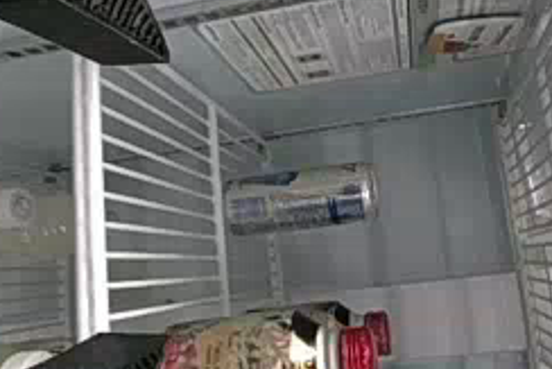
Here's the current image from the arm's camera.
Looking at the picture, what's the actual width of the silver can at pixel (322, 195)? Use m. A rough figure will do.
My estimate is 0.05 metres.
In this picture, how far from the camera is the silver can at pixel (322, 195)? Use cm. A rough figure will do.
Roughly 42 centimetres from the viewpoint.
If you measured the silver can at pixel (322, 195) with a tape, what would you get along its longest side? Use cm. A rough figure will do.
My estimate is 13 centimetres.
